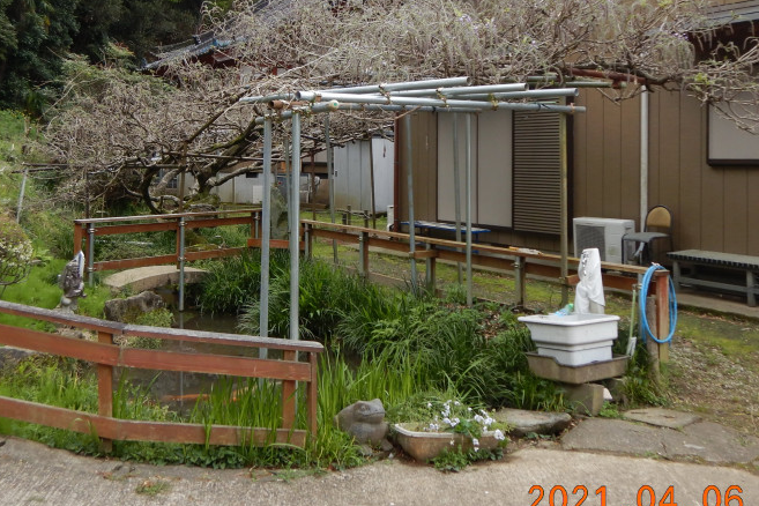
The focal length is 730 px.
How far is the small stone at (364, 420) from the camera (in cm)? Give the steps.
Endpoints: (336, 422), (386, 422)
Real size: about 29.8 cm
Size in the image = 386 - 336 = 50 px
Distance from the camera = focal length * real size / size in the image = 730 * 29.8 / 50 = 435.1 cm
